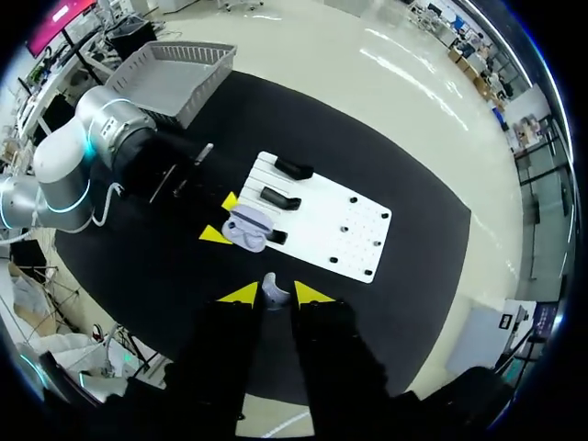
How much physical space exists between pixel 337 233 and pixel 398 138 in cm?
31.2

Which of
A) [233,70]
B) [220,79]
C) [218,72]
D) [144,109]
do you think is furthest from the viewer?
[233,70]

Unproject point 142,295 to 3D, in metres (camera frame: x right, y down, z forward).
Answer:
(-0.277, 0.160, 0.286)

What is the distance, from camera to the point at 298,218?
1.117 feet

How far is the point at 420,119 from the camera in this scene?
1.417 ft

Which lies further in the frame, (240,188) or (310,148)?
(310,148)

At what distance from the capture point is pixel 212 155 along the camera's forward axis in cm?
34.4

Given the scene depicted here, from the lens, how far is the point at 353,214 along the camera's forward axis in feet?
1.162

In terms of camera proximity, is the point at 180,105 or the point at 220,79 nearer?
the point at 180,105

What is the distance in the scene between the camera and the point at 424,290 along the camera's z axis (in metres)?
0.351

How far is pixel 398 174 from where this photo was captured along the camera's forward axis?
0.386 meters

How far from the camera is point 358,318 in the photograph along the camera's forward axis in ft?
1.082

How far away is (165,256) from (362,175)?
0.417 metres

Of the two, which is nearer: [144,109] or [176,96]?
[144,109]

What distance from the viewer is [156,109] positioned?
0.269 m

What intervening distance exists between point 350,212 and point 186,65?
574 mm

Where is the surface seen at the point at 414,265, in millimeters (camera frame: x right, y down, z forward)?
(300, 117, 358)

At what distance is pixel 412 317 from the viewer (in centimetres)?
34.0

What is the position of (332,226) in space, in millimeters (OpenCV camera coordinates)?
(89, 22, 346)

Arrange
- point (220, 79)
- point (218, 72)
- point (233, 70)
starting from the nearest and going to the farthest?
1. point (218, 72)
2. point (220, 79)
3. point (233, 70)

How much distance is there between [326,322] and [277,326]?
0.276 meters

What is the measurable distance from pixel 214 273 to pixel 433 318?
54.7 centimetres

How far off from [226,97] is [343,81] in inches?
12.26
